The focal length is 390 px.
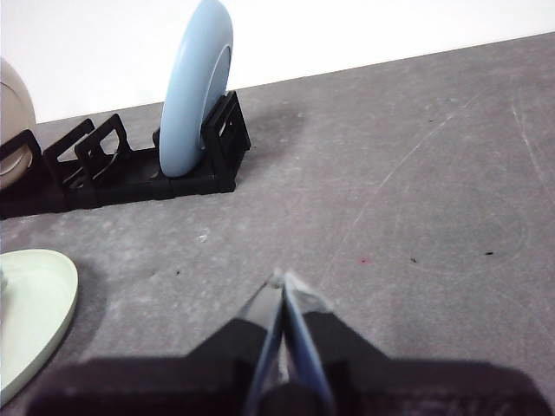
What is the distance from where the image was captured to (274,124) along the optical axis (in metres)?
0.576

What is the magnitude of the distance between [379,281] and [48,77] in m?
0.808

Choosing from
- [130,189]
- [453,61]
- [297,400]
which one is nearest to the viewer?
[297,400]

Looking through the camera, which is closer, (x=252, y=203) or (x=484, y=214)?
(x=484, y=214)

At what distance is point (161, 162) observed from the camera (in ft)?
1.312

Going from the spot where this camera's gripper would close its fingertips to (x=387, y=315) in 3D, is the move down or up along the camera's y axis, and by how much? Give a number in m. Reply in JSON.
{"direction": "down", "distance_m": 0.046}

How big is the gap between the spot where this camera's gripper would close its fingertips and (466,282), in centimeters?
18.3

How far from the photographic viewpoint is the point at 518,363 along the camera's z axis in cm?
21.4

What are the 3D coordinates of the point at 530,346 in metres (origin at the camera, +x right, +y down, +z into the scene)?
(0.138, 0.079, 0.220)

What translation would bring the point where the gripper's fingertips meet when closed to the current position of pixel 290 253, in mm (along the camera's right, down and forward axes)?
(5, 14, 195)

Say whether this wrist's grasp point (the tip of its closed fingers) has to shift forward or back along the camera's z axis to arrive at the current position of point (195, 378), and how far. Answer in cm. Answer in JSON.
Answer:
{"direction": "back", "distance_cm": 8.0}

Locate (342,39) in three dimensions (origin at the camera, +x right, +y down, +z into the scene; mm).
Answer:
(104, -298, 697)

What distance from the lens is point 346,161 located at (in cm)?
43.9

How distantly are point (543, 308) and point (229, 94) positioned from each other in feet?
1.285

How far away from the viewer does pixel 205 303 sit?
30.1cm

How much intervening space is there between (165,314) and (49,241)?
211 millimetres

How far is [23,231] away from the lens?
0.458m

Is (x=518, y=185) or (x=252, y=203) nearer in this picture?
(x=518, y=185)

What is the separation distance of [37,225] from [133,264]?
0.608 feet

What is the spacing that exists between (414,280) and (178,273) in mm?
194

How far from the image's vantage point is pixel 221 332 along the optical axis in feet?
0.292

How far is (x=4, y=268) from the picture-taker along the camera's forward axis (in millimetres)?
372

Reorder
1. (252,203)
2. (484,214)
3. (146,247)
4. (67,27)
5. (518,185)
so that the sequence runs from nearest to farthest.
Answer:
(484,214) → (518,185) → (146,247) → (252,203) → (67,27)

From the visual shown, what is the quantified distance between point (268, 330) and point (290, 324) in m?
0.015

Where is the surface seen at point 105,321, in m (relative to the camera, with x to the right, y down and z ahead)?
(-0.140, 0.090, 0.308)

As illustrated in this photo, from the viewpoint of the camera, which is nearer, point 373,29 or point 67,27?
point 373,29

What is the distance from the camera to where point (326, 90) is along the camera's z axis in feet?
2.141
